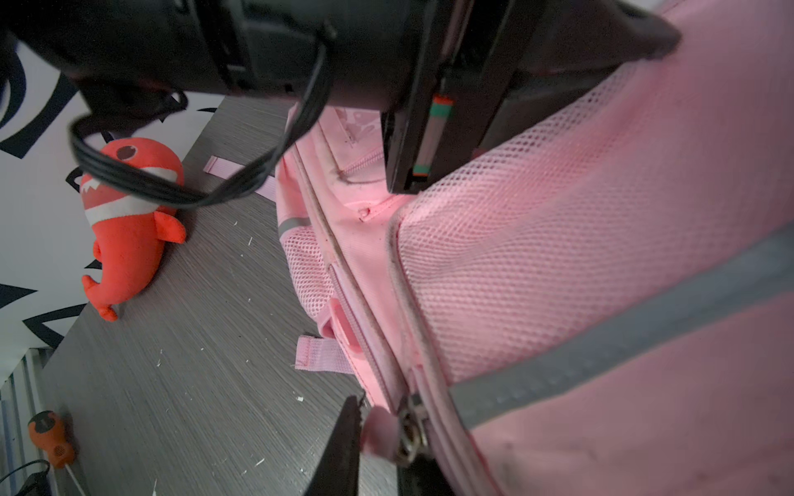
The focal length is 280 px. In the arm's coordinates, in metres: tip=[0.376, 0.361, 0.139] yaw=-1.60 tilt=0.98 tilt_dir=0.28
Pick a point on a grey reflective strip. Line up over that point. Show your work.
Grey reflective strip: at (623, 335)
Where the gripper would land: (380, 408)
Gap right in the image ~ 0.069 m
Gap up in the image ~ 0.016 m
Image right, in the arm's axes = (cos(yaw), sin(yaw)) = (cos(-1.60), sin(-1.60)) = (-0.029, -1.000)
Image up, in the arm's axes = (-sin(yaw), cos(yaw)) = (1.000, -0.029)
Move = gap right * image right + gap up * image up = 0.069 * (-0.029, -1.000) + 0.016 * (1.000, -0.029) = (0.014, -0.069) m
New position = tip + move = (0.376, 0.361) + (0.014, -0.069) = (0.390, 0.292) m
Length of the move = sqrt(0.014**2 + (-0.069)**2) = 0.070 m
Lined up to begin with (within 0.02 m)? 0.070 >= 0.02, so no
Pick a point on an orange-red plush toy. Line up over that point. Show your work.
Orange-red plush toy: at (128, 223)
Where the gripper would land: (380, 408)
Gap right in the image ~ -0.336 m
Gap up in the image ~ 0.168 m
Image right, in the arm's axes = (cos(yaw), sin(yaw)) = (cos(-1.60), sin(-1.60)) = (-0.029, -1.000)
Image up, in the arm's axes = (-sin(yaw), cos(yaw)) = (1.000, -0.029)
Move = gap right * image right + gap up * image up = -0.336 * (-0.029, -1.000) + 0.168 * (1.000, -0.029) = (0.178, 0.331) m
New position = tip + move = (0.376, 0.361) + (0.178, 0.331) = (0.554, 0.692) m
Length of the move = sqrt(0.178**2 + 0.331**2) = 0.376 m
Lined up to begin with (within 0.02 m)? 0.376 >= 0.02, so no
